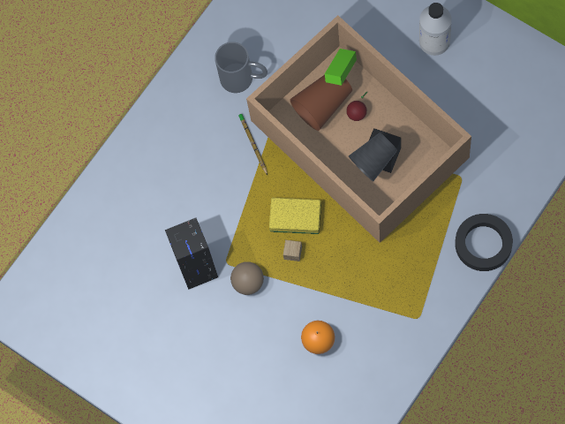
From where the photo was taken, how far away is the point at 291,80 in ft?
12.156

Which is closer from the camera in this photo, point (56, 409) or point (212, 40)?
point (212, 40)

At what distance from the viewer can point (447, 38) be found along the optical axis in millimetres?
3699

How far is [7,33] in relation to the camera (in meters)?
4.523

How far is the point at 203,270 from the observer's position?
11.642 ft

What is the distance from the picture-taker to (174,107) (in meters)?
3.753

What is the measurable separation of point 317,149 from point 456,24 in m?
0.407

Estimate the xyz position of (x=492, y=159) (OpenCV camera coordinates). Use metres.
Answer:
(0.431, -0.108, 3.670)

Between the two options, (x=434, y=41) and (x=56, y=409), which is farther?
(x=56, y=409)

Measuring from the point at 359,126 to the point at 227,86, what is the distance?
0.289 m

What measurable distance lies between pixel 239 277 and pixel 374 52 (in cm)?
53.6

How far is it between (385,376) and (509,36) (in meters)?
0.779

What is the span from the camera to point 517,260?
4.242m

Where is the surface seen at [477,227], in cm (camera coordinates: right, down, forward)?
(39.5, 3.1, 362.4)

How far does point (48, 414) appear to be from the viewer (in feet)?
13.747

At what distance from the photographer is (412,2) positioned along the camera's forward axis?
3798 millimetres

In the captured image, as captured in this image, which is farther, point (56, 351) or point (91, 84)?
point (91, 84)
